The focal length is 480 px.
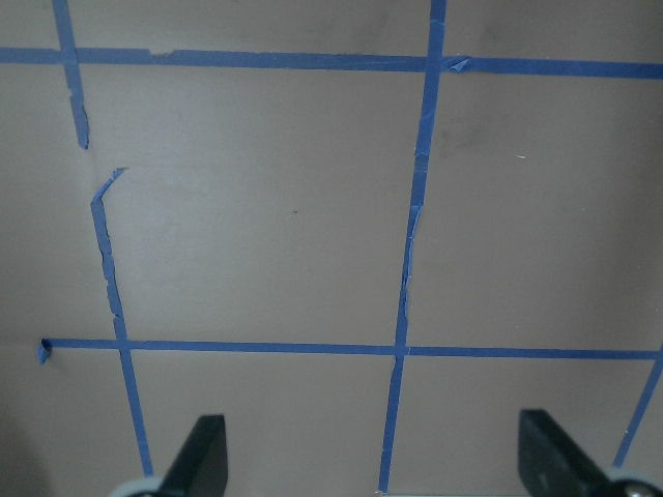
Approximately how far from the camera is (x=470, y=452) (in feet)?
1.58

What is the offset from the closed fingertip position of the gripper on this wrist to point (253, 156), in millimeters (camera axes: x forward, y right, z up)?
(189, -70, 126)

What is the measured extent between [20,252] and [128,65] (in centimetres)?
17.9

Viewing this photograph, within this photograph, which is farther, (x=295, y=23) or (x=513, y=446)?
(x=513, y=446)

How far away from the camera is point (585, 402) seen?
0.46 m

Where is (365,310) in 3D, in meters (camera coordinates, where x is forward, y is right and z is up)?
(0.408, 0.027, -0.051)

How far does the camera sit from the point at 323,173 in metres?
0.35

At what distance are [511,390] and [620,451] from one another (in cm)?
14.8

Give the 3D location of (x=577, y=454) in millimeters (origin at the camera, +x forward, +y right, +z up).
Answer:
(117, 60, -50)

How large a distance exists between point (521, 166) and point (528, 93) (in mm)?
52

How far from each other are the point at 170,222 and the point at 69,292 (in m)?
0.11

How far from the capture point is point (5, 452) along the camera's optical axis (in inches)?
18.85

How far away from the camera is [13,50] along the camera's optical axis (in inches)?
12.44

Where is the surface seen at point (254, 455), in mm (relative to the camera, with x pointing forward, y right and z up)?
(482, -79, -206)

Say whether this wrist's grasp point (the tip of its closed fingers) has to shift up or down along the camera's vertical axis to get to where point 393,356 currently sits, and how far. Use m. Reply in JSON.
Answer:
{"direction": "down", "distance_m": 0.037}

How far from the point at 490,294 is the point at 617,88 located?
17.8cm

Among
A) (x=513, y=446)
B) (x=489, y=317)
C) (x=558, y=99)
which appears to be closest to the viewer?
(x=558, y=99)

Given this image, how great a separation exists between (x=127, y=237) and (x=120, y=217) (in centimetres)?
1.7

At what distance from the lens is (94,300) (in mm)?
402

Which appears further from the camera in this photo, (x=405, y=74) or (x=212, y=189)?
(x=212, y=189)

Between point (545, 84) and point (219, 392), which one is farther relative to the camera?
point (219, 392)

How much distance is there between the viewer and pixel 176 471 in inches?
4.51

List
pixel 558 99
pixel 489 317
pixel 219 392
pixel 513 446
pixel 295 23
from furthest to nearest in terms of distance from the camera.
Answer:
pixel 513 446, pixel 219 392, pixel 489 317, pixel 558 99, pixel 295 23

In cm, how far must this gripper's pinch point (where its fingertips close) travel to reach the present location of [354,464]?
36.5

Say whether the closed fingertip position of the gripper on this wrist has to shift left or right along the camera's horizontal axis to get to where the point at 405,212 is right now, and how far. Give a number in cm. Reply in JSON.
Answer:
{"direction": "right", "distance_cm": 4.4}

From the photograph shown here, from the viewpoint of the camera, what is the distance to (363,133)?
0.34m

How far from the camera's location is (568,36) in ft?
1.04
